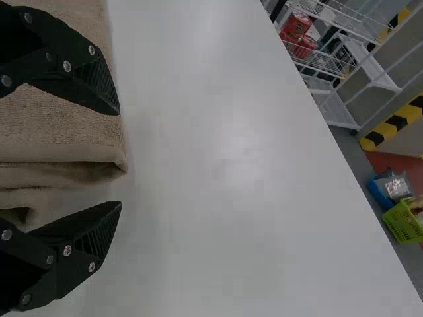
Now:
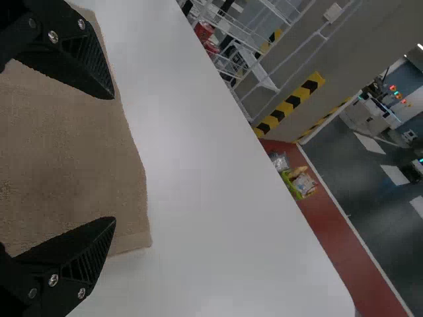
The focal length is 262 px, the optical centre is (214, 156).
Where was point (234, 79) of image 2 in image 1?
[337, 79]
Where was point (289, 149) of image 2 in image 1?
[411, 167]
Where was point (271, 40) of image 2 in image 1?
[393, 25]
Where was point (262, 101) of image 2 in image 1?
[374, 104]
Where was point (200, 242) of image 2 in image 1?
out of view
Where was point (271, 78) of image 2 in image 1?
[390, 75]
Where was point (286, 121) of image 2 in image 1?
[408, 131]
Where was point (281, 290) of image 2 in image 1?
out of view
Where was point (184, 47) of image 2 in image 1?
[249, 42]
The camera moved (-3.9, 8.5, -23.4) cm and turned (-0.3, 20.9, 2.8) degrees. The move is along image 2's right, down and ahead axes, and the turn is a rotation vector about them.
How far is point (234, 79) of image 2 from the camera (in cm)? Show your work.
Match in image 1: (337, 79)
Lens distortion: small
With the camera's turn undone = (337, 79) rotated by (0.3, -20.9, -2.8) degrees = (230, 81)
Shift in x = 230 - 234 = -4 px, too small to triangulate
Depth ≈ 268.3 cm
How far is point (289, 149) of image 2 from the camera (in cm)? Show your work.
Match in image 1: (411, 167)
Lens distortion: small
With the camera's turn undone = (411, 167) rotated by (0.3, -20.9, -2.8) degrees = (290, 158)
Shift in y = 158 - 149 = 9 px, too small to triangulate
Depth ≈ 292.6 cm
